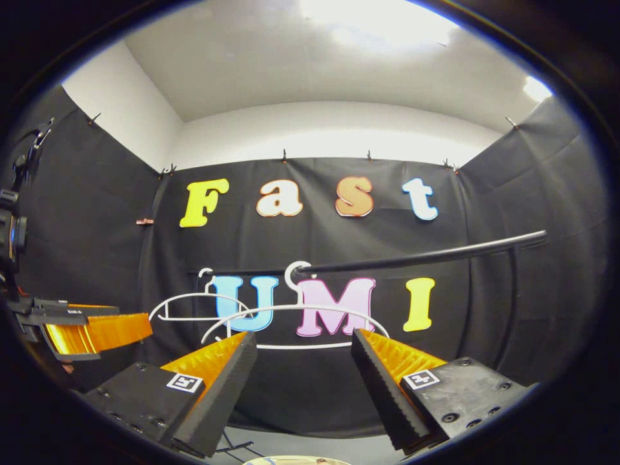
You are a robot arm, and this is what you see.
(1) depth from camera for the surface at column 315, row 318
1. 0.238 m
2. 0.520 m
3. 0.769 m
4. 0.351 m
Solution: 3.
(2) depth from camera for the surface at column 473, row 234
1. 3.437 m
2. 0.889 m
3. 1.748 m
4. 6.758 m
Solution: 2.
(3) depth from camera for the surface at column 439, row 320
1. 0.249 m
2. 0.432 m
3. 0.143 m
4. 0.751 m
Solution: 4.
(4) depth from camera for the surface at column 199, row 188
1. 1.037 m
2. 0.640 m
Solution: 1.
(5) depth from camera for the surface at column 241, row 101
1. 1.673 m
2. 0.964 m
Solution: 1.
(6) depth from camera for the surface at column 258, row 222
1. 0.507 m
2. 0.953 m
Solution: 2.
